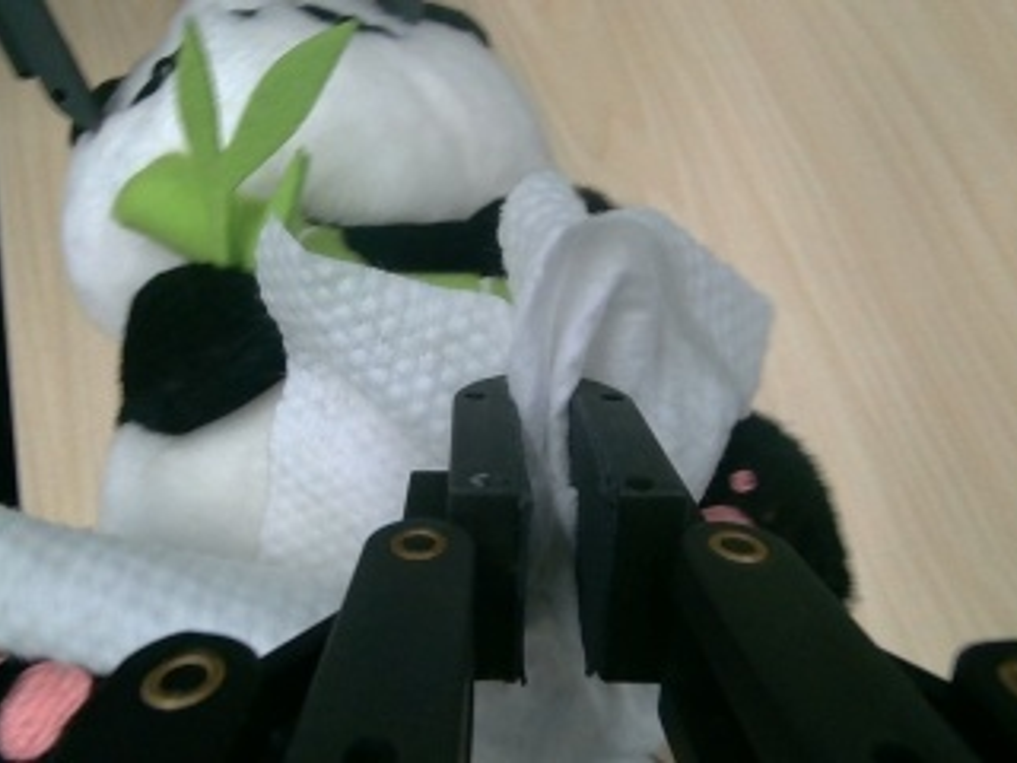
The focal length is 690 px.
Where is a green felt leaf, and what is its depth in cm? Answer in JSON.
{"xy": [297, 77], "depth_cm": 14.5}
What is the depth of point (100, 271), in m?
0.163
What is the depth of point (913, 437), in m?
0.235
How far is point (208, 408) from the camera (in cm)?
12.8
